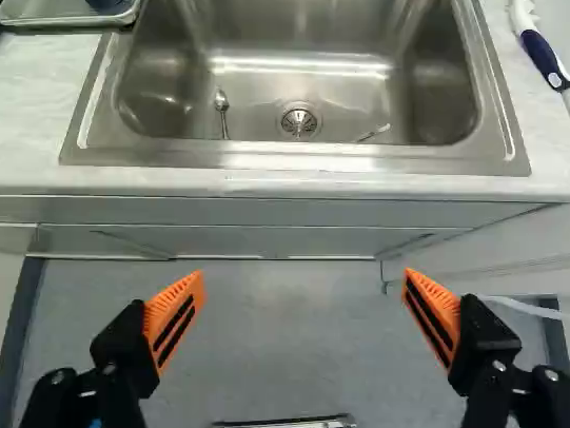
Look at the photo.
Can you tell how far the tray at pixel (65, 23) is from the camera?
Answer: Looking through the camera, the tray at pixel (65, 23) is about 41.2cm away.
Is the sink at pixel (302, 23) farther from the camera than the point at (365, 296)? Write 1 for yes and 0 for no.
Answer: 0
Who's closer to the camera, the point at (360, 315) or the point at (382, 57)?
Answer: The nearer to the camera, of the point at (360, 315) and the point at (382, 57), is the point at (382, 57).
